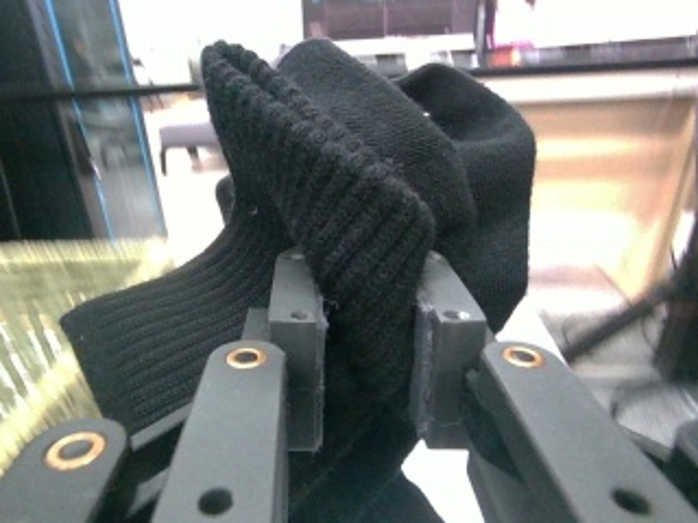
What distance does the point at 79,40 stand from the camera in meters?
1.45

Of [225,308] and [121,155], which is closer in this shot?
[225,308]

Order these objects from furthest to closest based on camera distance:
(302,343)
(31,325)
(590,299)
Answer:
1. (590,299)
2. (31,325)
3. (302,343)

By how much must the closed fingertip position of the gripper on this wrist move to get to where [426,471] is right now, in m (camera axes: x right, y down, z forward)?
(0.038, 0.102, 0.134)

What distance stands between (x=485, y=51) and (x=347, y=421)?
5.884ft

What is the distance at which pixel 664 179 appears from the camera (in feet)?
4.73

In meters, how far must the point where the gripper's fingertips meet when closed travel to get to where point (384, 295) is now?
0.02

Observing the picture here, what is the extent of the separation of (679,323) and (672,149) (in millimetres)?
524

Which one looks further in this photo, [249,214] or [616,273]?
[616,273]

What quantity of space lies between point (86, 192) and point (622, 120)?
1.61 metres

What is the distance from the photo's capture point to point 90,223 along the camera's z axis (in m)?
1.47

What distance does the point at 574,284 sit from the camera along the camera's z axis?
5.659 feet

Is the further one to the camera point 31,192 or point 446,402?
point 31,192

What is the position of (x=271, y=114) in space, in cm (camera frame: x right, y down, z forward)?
(-1.5, -2.9, 9.4)

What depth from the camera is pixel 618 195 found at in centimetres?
147.5

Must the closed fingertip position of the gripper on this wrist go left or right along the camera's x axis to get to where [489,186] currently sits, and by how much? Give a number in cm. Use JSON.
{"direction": "right", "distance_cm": 3.9}

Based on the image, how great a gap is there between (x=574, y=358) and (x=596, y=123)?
66.5 centimetres

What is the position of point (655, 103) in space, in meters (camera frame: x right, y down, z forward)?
(0.836, -0.433, 1.341)

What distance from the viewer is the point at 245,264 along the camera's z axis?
0.13 meters

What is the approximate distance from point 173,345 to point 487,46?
179.3cm

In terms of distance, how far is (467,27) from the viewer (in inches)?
64.32

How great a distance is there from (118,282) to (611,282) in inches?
71.91

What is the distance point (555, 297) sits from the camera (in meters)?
1.66

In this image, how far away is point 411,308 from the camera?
92mm

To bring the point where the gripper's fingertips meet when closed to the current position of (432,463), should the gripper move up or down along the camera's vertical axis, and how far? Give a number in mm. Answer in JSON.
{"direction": "down", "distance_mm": 99}

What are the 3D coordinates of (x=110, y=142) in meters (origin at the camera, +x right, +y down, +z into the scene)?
(-0.849, -0.423, 1.630)

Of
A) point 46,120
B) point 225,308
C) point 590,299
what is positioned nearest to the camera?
point 225,308
